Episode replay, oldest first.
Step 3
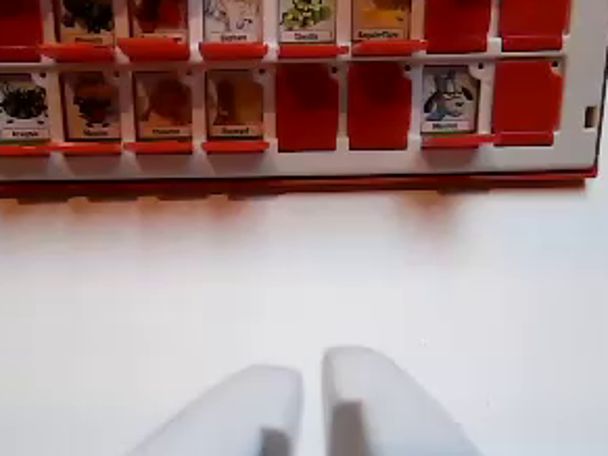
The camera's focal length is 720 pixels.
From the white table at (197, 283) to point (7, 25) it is 13.3 cm.
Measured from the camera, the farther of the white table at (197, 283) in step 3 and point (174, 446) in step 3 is the white table at (197, 283) in step 3.
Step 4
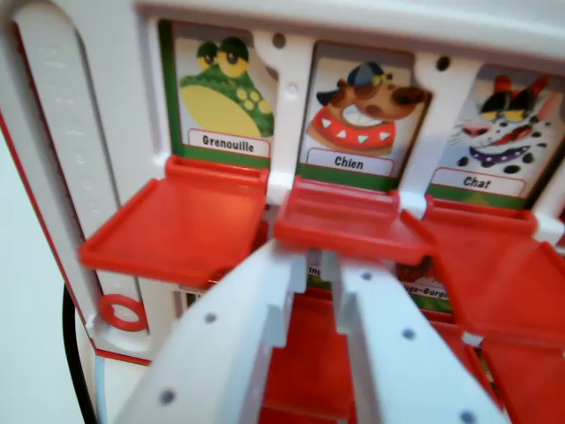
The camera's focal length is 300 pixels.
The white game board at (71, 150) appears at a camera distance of 7.8 cm.
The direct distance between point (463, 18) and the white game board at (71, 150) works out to 9.0 cm.
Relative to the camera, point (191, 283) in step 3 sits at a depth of 29.9 cm.
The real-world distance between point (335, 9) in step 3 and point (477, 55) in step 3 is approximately 6.3 cm.
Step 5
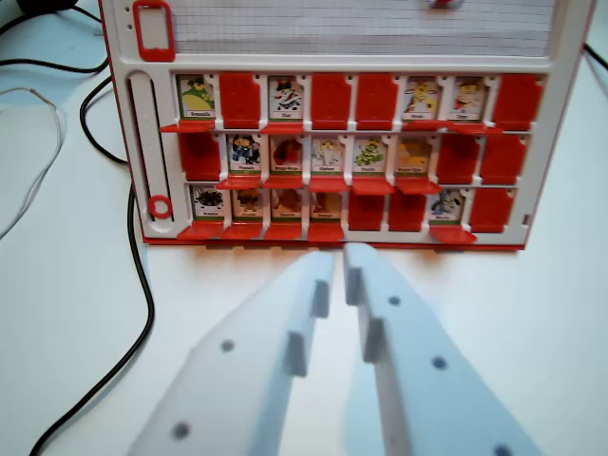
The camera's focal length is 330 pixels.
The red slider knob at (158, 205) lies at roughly 26.0 cm from the camera.
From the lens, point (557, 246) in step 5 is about 27.2 cm away.
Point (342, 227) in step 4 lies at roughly 6.1 cm from the camera.
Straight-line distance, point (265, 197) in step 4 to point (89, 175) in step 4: 4.9 cm.
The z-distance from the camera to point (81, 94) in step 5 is 34.9 cm.
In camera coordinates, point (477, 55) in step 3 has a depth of 32.4 cm.
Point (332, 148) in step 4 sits 7.4 cm from the camera.
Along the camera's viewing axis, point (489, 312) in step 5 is 25.0 cm out.
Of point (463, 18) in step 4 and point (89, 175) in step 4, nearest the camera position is point (463, 18) in step 4.
